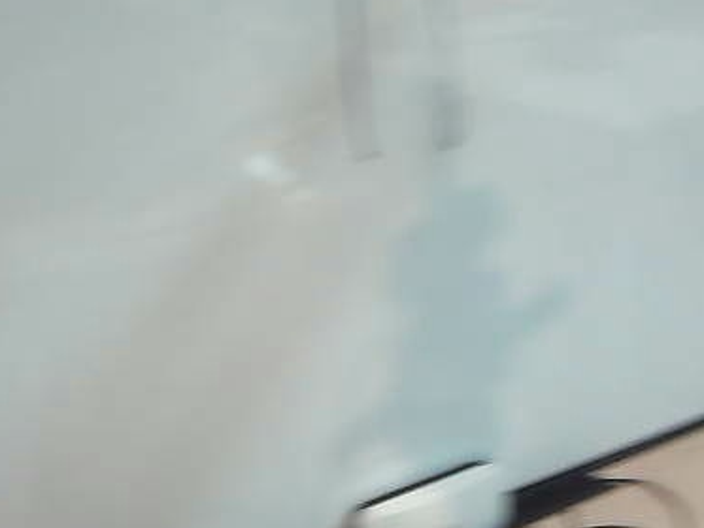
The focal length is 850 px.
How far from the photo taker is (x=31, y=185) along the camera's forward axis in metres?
0.472

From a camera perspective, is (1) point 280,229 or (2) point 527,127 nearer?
(1) point 280,229

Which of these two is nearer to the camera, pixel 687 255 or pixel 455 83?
pixel 455 83

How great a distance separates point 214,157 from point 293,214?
67 mm

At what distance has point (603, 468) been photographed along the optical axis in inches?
30.64

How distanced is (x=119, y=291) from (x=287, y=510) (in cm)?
22.4

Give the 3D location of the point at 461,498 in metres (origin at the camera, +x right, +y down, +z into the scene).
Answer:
(0.086, 0.185, 0.674)

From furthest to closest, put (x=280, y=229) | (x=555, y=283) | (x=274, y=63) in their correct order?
1. (x=555, y=283)
2. (x=280, y=229)
3. (x=274, y=63)

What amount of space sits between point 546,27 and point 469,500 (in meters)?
0.358

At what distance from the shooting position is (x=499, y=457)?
2.338ft

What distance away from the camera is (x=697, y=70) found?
26.43 inches

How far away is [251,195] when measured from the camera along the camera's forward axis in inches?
21.11

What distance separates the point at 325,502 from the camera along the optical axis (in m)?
0.645

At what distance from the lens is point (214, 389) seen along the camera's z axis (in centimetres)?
56.9

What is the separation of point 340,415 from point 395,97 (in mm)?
231

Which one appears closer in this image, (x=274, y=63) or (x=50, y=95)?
(x=50, y=95)

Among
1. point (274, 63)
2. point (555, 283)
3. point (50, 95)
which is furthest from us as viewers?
point (555, 283)

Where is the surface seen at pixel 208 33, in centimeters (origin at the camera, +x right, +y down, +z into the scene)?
(-8.2, -13.2, 49.1)

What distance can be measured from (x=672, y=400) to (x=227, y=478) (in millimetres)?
422

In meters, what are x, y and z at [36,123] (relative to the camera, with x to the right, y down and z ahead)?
(-0.172, -0.077, 0.463)

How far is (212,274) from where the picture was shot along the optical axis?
1.776 ft

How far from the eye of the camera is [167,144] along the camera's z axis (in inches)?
19.70

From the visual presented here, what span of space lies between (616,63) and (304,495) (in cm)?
38.6
